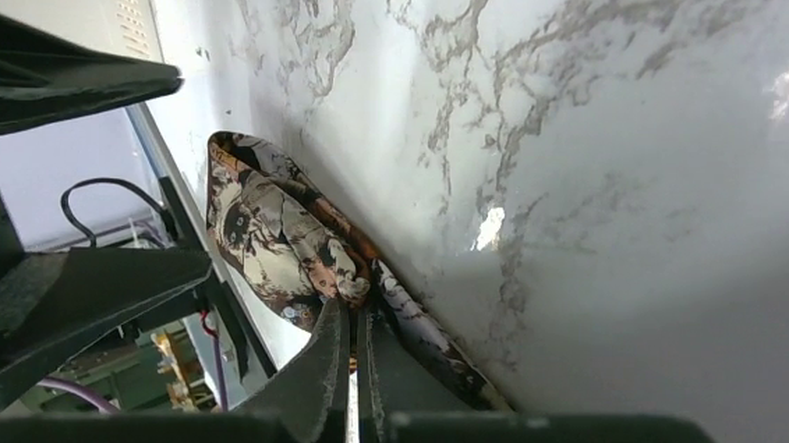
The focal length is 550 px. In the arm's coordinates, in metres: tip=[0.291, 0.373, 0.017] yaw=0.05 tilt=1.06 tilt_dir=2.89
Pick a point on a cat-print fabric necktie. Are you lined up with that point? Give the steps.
Cat-print fabric necktie: at (297, 251)
Spot straight below the gripper: (383, 300)
Gap right in the picture ≈ -0.013 m
Gap up in the picture ≈ 0.016 m
Picture right, in the arm's axes = (cos(yaw), sin(yaw)) = (cos(0.05), sin(0.05)) = (0.999, 0.050)
Picture up, in the arm's axes = (-sin(yaw), cos(yaw)) = (-0.050, 0.999)
Move = gap right · picture right + gap up · picture up = -0.013 · (0.999, 0.050) + 0.016 · (-0.050, 0.999) = (-0.014, 0.015) m
Goal = tip + move = (0.291, 0.373) + (-0.014, 0.015) = (0.277, 0.388) m
Length of the move = √((-0.014)² + 0.015²) = 0.021 m
Lined up (within 0.02 m)? 0.021 ≥ 0.02, so no
